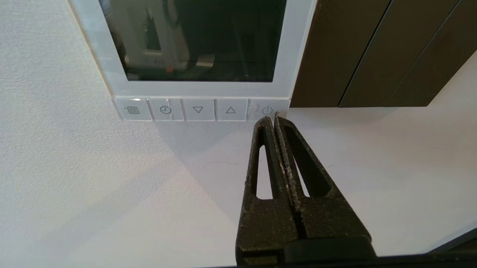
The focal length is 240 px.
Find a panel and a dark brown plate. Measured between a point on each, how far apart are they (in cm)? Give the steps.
Panel: at (294, 48), depth ≈ 9.6 cm
Dark brown plate: at (373, 52), depth ≈ 10.7 cm
Offset in the image plane ≈ 3.8 cm
Depth offset = 10.7 - 9.6 = 1.1 cm
Straight-line distance = √(offset in the image plane² + depth offset²) = √(3.8² + 1.1²) = 4.0 cm
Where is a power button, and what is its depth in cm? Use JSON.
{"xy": [267, 110], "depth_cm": 11.9}
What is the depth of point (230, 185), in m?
0.20
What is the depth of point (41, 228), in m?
0.23
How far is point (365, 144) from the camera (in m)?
0.17
